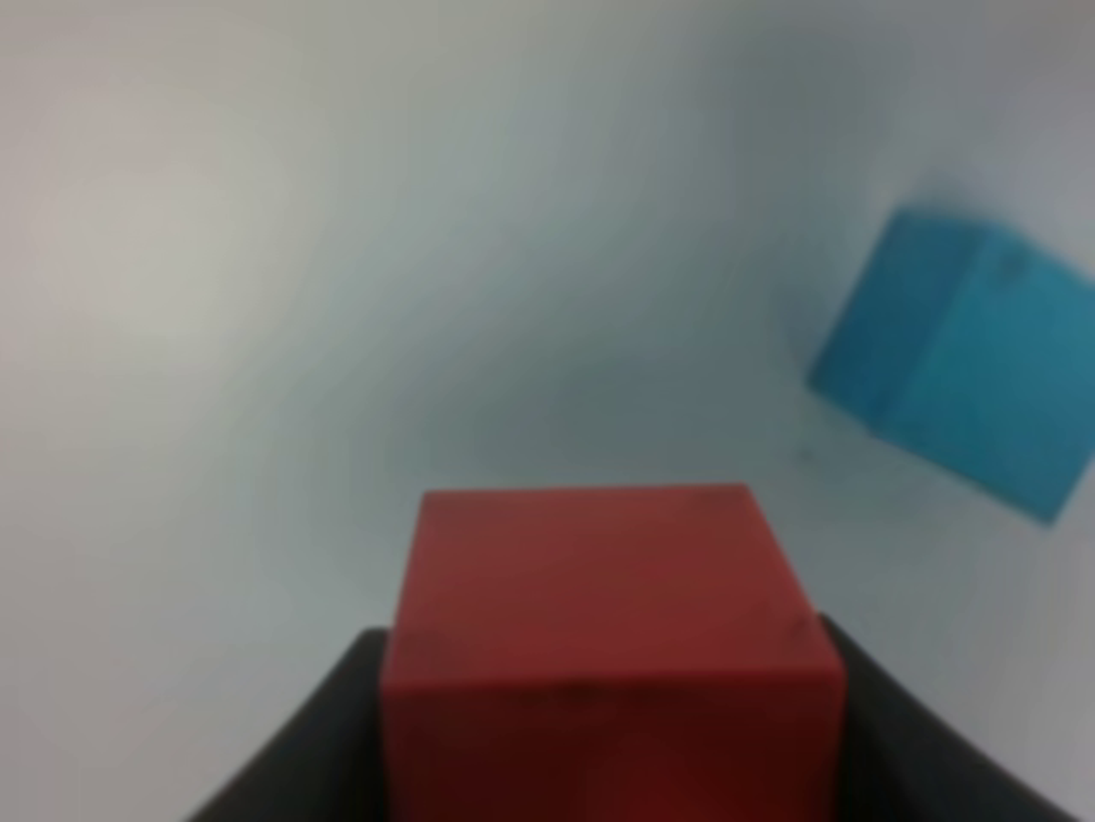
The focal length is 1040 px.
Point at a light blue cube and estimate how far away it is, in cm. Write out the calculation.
Location: (958, 360)
Opposite edges: (927, 459), (1039, 248)
Span in pixels = sqrt((1039 - 927)^2 + (459 - 248)^2) = 239 px
True span: about 4.1 cm
Distance = focal length * true span / span in pixels = 1040 * 4.1 / 239 = 17.8 cm
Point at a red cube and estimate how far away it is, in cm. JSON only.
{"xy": [608, 649], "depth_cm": 10.9}
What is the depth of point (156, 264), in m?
0.205
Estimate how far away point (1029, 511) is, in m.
0.197
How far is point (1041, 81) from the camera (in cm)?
21.9
